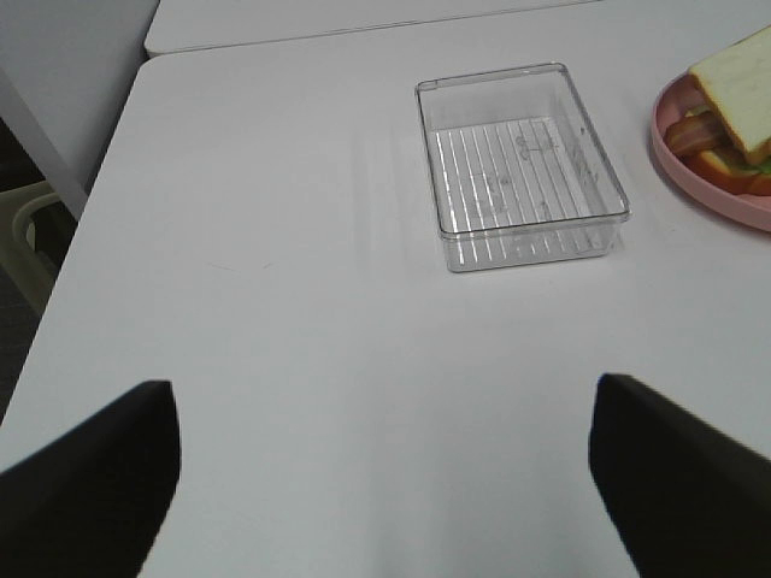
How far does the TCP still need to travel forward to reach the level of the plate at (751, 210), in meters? 0.307
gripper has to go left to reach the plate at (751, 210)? No
